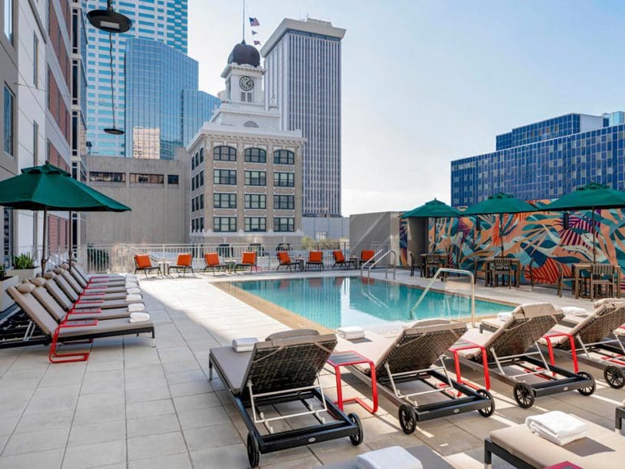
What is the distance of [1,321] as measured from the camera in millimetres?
8107

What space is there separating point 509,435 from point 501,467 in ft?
1.88

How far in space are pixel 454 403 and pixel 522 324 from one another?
4.51 feet

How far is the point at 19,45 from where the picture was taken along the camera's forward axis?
13.1m

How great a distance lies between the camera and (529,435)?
2.83 metres

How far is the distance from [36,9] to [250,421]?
17.0 metres

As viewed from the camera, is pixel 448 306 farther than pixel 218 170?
No

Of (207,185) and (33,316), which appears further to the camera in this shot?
(207,185)

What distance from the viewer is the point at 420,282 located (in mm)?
14995

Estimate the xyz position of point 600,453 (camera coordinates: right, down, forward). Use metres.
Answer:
(1.67, 1.27, 2.58)

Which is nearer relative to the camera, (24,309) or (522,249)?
(24,309)

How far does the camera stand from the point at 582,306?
10.00 m

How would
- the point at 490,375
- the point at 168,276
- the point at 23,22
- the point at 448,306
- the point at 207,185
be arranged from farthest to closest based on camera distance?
the point at 207,185, the point at 168,276, the point at 23,22, the point at 448,306, the point at 490,375

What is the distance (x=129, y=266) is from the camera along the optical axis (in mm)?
17514

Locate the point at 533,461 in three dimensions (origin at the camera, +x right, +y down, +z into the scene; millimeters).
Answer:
(1277, 1310, 2571)

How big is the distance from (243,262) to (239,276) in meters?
1.17

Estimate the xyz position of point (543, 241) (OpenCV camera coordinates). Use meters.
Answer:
(7.07, 0.22, 13.62)

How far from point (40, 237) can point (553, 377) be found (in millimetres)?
18673

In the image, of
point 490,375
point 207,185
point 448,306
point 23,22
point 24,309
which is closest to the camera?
point 490,375

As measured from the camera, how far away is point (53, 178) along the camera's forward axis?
751 cm

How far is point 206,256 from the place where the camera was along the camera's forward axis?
1760 centimetres

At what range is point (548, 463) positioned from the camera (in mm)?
2525

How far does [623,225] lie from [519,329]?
902 centimetres
